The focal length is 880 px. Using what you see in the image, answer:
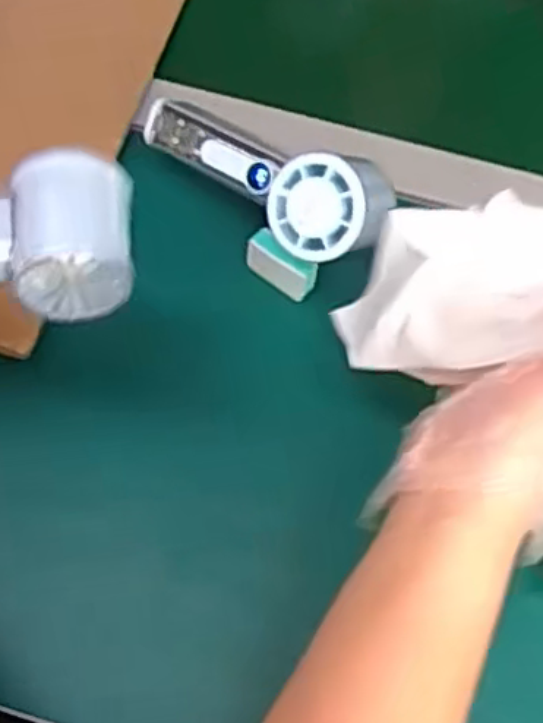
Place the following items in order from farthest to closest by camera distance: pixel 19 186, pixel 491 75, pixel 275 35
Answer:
pixel 491 75 → pixel 275 35 → pixel 19 186

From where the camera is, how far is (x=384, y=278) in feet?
1.449

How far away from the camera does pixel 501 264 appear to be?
1.328 ft

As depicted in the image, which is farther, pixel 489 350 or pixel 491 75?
pixel 491 75

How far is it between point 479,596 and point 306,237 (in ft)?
0.718

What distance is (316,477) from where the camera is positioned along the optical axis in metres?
0.464

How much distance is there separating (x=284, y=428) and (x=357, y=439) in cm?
4.0

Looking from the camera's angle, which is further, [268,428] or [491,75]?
[491,75]

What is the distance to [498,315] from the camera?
0.406 metres

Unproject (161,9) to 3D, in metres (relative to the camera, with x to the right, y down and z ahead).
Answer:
(-0.083, -0.264, 0.667)

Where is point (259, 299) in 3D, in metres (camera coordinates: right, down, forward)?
(-0.007, -0.036, 0.512)

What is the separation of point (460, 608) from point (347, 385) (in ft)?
0.535

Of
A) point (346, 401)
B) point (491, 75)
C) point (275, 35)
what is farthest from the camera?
point (491, 75)

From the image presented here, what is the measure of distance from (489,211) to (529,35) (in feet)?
2.581

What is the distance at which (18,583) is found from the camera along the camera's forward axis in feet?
1.455

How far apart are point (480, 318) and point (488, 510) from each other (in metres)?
0.101

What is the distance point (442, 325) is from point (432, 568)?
4.70 inches

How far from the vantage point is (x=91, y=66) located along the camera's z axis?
0.709 m

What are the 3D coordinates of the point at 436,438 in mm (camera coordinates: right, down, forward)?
(66, 31, 351)

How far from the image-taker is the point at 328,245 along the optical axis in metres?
0.480

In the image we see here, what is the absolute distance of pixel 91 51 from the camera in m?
0.699

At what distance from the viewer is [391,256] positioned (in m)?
0.438
